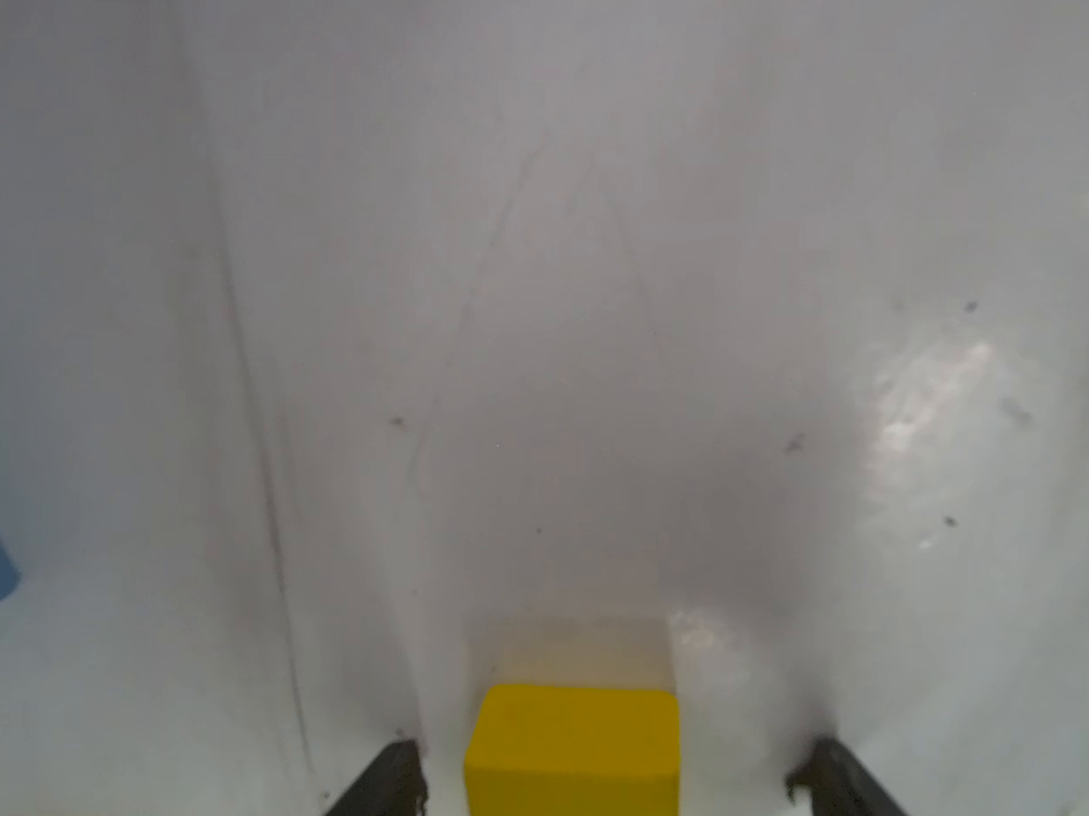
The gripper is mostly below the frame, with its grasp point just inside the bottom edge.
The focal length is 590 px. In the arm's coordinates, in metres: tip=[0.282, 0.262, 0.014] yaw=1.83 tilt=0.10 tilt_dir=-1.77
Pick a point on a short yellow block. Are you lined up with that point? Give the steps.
Short yellow block: pixel (576, 810)
Where the gripper would land: (613, 784)
Gap right in the image ~ -0.004 m
Gap up in the image ~ 0.012 m (measured parallel to the ground, though from here the point appears below the landing spot)
Image right, in the arm's axes = (cos(yaw), sin(yaw)) = (cos(1.83), sin(1.83)) = (-0.256, 0.967)
Image up, in the arm's axes = (-sin(yaw), cos(yaw)) = (-0.967, -0.256)
Move = gap right * image right + gap up * image up = -0.004 * (-0.256, 0.967) + 0.012 * (-0.967, -0.256) = (-0.011, -0.007) m
Goal = tip + move = (0.282, 0.262) + (-0.011, -0.007) = (0.271, 0.255) m
Distance to move = sqrt((-0.011)**2 + (-0.007)**2) = 0.013 m
Lined up (within 0.02 m)? 0.013 < 0.02, so yes
